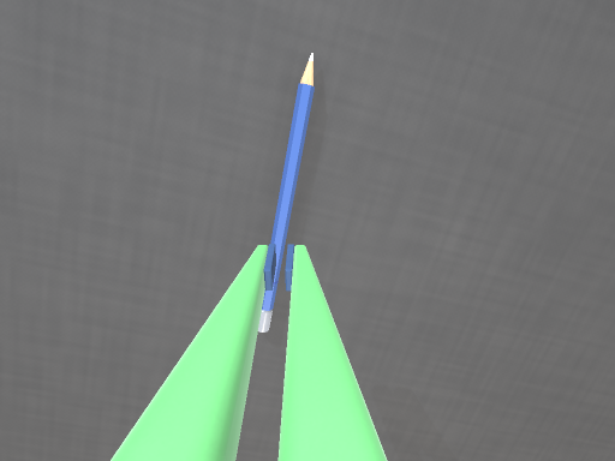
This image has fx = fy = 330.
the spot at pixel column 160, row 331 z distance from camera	18.3 cm
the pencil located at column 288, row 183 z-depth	15.6 cm
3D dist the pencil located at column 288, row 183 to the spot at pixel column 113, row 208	8.7 cm
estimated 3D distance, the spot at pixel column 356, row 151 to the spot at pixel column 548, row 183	10.2 cm
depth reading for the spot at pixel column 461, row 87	15.4 cm
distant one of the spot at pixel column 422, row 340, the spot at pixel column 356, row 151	the spot at pixel column 422, row 340
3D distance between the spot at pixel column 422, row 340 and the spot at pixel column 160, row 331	15.0 cm
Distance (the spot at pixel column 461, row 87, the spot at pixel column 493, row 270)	9.9 cm
